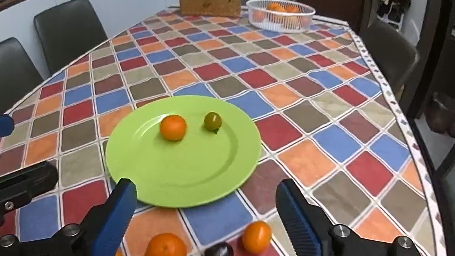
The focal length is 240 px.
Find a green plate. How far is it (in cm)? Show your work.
Pixel: (197, 170)
Edge pixels: (106, 151), (260, 151)
Size in the image = 260 − 106 = 154 px
True size ≈ 21.6 cm
Depth = focal length × true size ÷ size in the image = 240 × 21.6 ÷ 154 = 33.7 cm
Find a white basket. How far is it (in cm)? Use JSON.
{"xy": [262, 18], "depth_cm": 79.5}
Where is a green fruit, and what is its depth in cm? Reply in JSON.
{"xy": [212, 118], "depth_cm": 36.3}
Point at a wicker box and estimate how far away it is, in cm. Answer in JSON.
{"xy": [197, 2], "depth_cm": 93.7}
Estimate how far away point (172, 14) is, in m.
1.017
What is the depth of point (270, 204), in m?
0.274
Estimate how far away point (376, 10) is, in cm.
162.3
